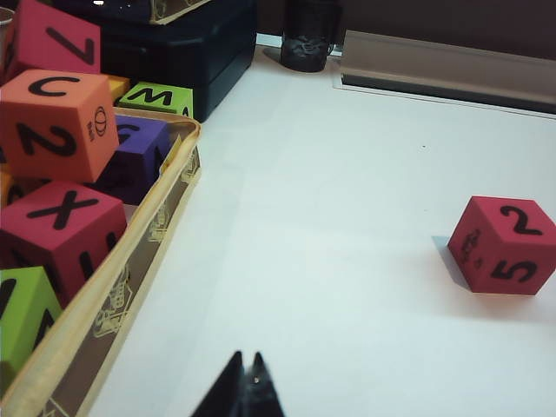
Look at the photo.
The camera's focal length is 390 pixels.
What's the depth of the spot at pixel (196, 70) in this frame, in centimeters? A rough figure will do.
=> 40 cm
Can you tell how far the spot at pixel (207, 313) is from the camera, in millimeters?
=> 246 mm
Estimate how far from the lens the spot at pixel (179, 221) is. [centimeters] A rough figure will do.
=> 31 cm
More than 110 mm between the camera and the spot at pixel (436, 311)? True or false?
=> true
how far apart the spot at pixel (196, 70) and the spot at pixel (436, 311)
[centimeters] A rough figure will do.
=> 31 cm
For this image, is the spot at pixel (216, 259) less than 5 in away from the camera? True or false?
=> false
